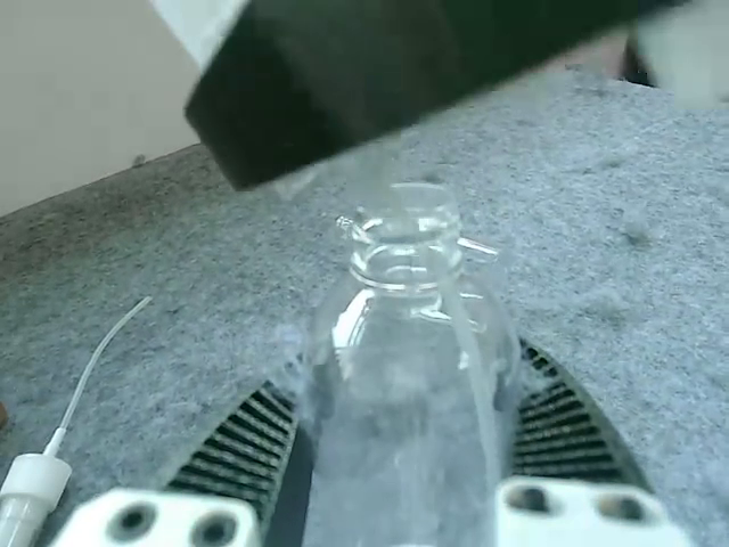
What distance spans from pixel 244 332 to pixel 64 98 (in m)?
0.268

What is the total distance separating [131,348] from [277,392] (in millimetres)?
219

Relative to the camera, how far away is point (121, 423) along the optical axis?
0.823ft

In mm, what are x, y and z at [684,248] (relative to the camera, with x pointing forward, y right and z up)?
(336, 208, 15)

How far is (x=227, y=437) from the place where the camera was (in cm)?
9.5

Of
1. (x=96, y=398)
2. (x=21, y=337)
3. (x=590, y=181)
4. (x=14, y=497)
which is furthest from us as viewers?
(x=590, y=181)

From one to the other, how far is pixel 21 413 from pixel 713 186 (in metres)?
0.480

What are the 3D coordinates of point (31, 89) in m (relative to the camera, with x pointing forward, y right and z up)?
(0.393, -0.254, 0.139)

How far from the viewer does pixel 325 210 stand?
15.58 inches

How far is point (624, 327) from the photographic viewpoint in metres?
0.284

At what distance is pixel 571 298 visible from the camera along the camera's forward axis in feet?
1.000

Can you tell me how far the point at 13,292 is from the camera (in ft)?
1.107

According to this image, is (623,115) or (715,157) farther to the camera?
(623,115)

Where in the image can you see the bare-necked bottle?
[400,295]

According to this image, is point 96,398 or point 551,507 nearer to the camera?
point 551,507

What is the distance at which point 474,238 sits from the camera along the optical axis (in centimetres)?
35.8

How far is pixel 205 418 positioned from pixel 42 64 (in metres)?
0.317

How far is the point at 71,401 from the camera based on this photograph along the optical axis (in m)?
0.262
